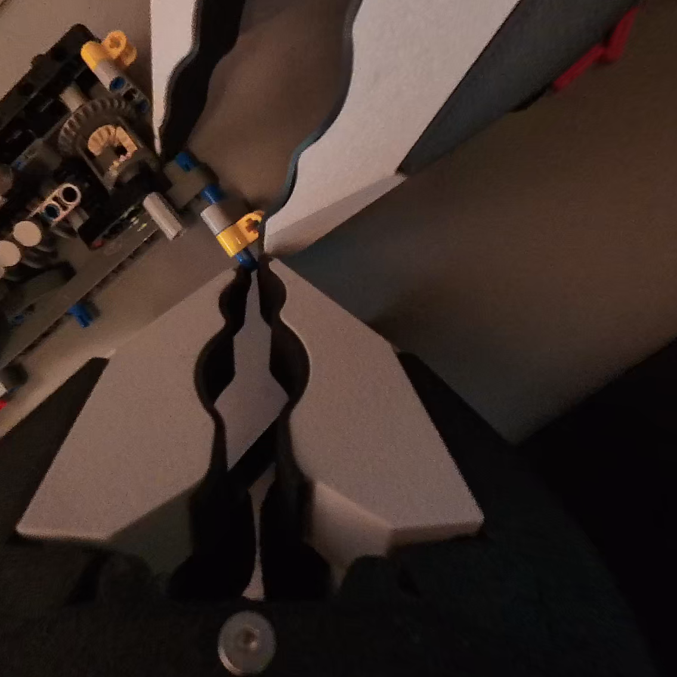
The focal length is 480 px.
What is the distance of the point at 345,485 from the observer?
0.239 feet

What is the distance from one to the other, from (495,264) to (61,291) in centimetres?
14.5

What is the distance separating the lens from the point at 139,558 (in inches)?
2.29

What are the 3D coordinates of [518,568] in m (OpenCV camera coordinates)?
(0.021, 0.028, 0.067)

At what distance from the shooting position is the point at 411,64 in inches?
3.65

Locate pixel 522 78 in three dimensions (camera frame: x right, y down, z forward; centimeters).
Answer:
(3.0, -4.6, 8.7)

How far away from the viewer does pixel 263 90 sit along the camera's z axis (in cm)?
15.9

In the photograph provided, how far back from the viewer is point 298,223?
0.129 meters

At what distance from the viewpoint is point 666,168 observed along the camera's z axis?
0.502 feet

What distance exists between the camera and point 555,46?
3.26 inches

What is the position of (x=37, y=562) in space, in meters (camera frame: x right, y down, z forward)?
(-0.038, 0.028, 0.057)

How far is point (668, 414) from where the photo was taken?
0.140 metres

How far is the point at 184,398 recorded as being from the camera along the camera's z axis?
0.082 meters
